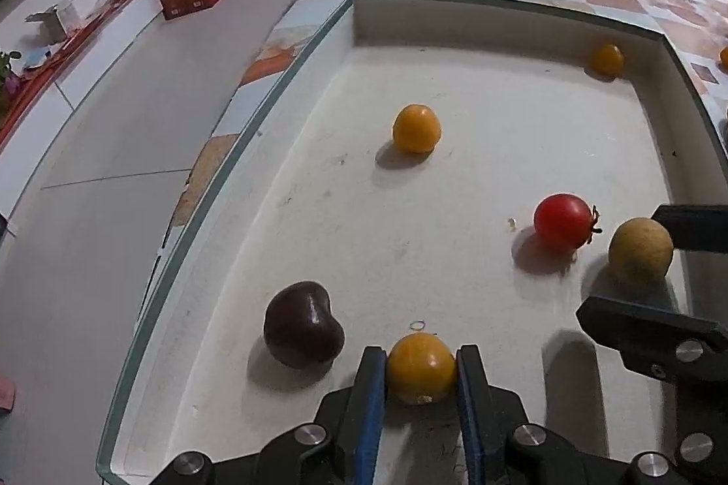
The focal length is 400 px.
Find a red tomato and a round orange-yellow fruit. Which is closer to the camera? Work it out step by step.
Red tomato: at (565, 222), depth ~ 13.9 cm
Round orange-yellow fruit: at (420, 367), depth ~ 11.1 cm
Comparison: 11.1 < 13.9
Answer: round orange-yellow fruit
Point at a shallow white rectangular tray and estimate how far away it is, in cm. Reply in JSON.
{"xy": [315, 196], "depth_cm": 17.3}
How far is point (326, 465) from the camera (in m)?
0.073
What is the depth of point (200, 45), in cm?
137.3
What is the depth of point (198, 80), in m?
1.221
